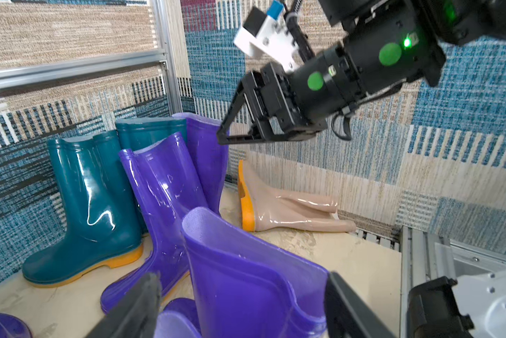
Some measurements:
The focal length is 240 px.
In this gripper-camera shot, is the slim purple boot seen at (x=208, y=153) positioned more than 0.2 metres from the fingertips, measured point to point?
Yes.
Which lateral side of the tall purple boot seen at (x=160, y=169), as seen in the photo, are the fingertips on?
Right.
